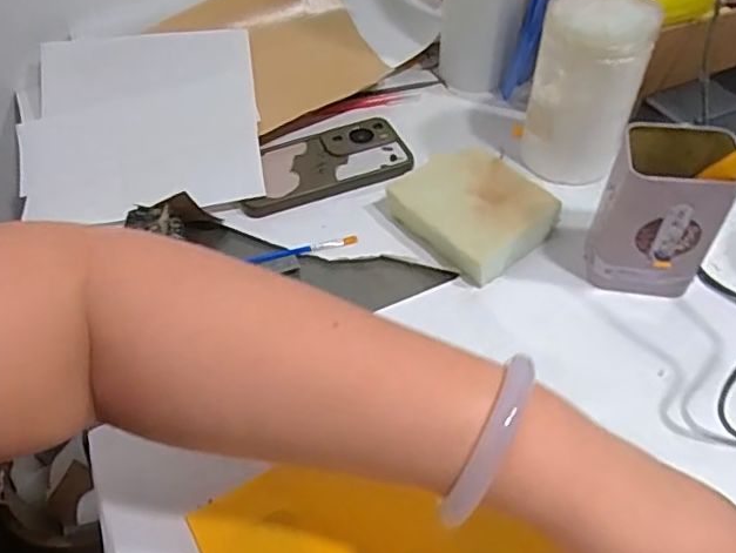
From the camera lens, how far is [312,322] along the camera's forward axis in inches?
11.57

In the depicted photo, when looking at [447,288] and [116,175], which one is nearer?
[447,288]

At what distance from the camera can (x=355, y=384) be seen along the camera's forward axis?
285 mm

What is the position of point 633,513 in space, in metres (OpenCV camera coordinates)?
(0.110, 0.099, 0.289)

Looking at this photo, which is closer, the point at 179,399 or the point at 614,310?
the point at 179,399

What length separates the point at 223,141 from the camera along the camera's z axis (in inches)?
26.44

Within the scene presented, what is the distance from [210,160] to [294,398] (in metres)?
0.46

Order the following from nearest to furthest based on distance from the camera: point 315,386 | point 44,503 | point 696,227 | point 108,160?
point 315,386 → point 696,227 → point 108,160 → point 44,503

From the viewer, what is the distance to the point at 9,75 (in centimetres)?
65.5

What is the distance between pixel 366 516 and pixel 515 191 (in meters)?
0.29

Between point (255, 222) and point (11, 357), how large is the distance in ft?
1.10

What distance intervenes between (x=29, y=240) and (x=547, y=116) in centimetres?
41.9

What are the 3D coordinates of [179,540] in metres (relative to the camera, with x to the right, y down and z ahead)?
(-0.113, 0.157, 0.394)

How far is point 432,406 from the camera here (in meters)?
0.29

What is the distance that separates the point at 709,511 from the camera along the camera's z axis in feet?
1.04

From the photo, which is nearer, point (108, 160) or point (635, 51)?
point (635, 51)

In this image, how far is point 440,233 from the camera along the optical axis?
1.706 ft

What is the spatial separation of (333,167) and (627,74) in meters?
0.25

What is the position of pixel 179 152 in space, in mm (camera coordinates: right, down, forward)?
(-199, -131, 677)

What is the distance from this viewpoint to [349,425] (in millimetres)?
284

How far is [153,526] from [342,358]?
0.655 ft

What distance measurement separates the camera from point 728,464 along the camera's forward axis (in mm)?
432

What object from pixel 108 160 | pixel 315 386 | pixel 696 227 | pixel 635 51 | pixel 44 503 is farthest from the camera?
pixel 44 503
